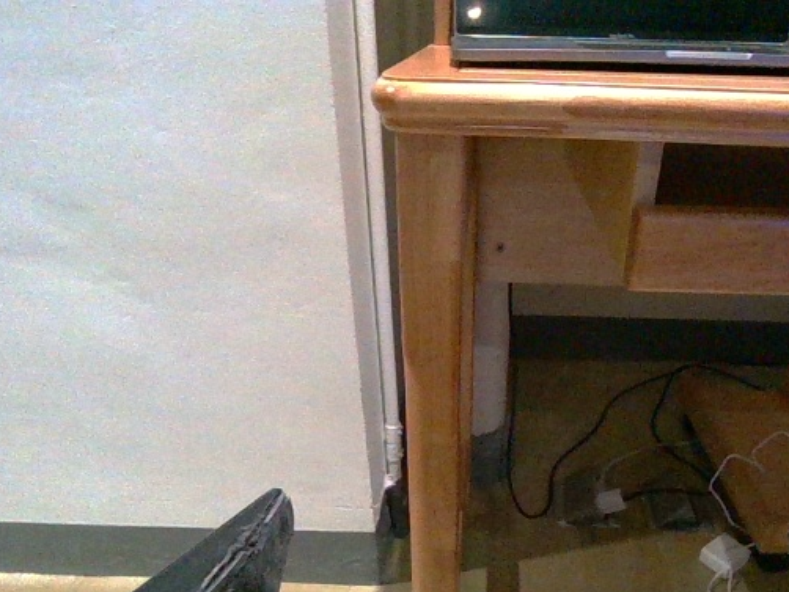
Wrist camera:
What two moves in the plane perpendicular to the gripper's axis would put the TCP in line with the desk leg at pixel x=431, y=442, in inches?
1.9in to the left and 7.6in down
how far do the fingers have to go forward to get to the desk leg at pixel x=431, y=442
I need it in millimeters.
295mm
